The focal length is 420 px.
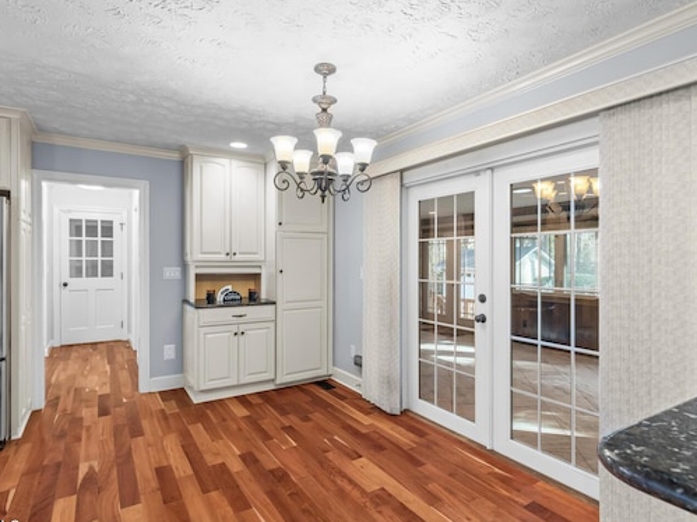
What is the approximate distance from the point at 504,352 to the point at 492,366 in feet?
0.49

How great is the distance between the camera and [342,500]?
235cm

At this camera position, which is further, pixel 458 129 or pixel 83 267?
pixel 83 267

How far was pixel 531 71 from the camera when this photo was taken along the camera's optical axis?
243 cm

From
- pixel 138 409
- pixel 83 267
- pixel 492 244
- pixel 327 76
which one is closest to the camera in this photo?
pixel 327 76

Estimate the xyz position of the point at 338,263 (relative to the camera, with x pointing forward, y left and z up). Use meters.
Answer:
(4.54, 0.11, -0.02)

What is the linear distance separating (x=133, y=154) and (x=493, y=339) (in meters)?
3.64

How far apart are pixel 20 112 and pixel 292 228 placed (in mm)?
2351

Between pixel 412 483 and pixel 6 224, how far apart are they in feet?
10.6

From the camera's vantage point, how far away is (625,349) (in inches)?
82.1

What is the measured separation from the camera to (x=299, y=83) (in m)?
2.55

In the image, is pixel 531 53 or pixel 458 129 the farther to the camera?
pixel 458 129

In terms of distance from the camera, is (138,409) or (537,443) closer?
(537,443)

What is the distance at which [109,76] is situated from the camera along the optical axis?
247 centimetres

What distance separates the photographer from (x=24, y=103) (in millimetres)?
2908

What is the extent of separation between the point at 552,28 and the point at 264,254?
3.19m

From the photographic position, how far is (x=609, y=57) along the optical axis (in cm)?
215

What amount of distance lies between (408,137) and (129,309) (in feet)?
16.8

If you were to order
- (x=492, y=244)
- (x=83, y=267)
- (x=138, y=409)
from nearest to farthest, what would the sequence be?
(x=492, y=244)
(x=138, y=409)
(x=83, y=267)

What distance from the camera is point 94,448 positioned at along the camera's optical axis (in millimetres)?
2909

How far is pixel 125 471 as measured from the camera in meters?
2.62

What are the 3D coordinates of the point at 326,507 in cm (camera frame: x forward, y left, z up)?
(228, 12, -132)

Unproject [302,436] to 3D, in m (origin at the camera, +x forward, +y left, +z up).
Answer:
(3.17, 0.35, -1.30)
